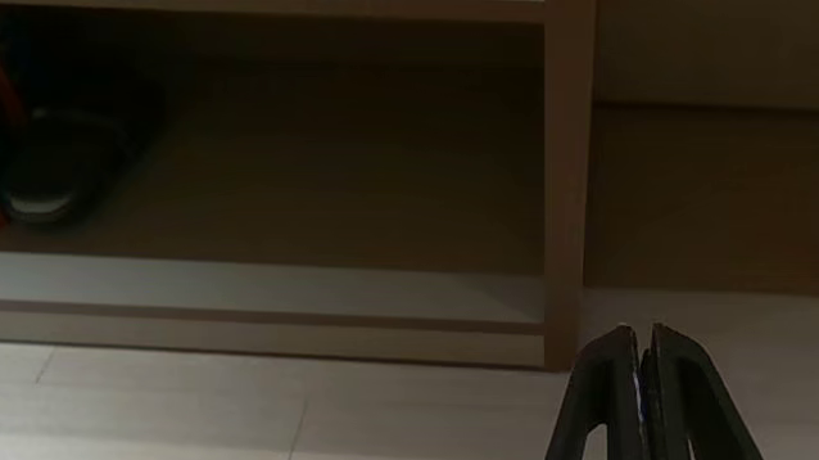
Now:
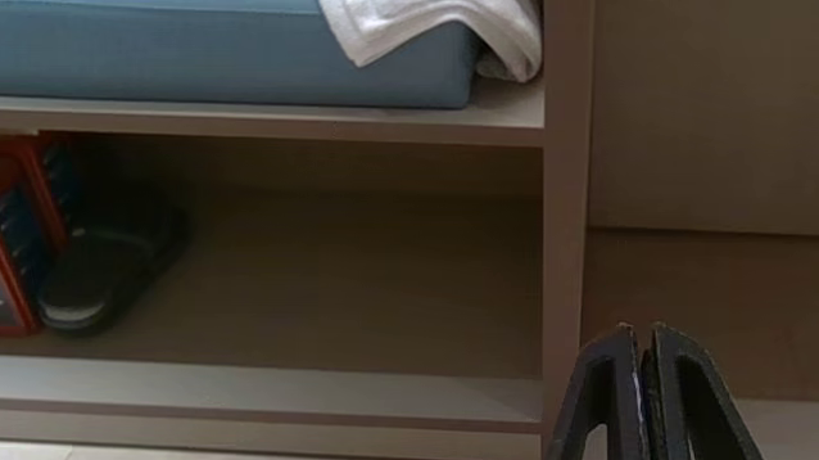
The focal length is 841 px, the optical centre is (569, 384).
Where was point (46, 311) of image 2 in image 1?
[12, 203]
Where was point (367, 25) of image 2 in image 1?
out of view
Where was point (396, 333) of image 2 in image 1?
[388, 225]
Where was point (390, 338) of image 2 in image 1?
[383, 230]
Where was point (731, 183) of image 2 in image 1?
[751, 53]
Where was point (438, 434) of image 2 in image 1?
[435, 336]
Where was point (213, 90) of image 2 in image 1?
out of view
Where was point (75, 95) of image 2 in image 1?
out of view
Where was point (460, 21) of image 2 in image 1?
out of view
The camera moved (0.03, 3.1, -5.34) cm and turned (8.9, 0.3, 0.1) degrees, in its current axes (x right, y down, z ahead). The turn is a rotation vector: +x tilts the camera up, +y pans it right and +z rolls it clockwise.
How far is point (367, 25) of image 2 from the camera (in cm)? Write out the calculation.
Same point in image 1: out of view, so can't triangulate
Estimated depth ≈ 66.5 cm
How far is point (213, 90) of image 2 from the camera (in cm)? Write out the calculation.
Same point in image 1: out of view, so can't triangulate
Estimated depth ≈ 72.0 cm
